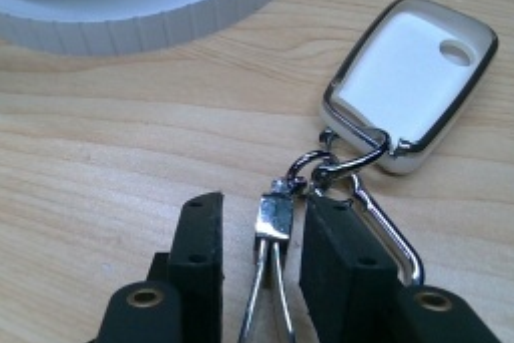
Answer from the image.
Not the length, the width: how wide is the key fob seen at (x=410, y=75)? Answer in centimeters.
3.8
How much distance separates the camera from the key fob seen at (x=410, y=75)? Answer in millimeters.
138
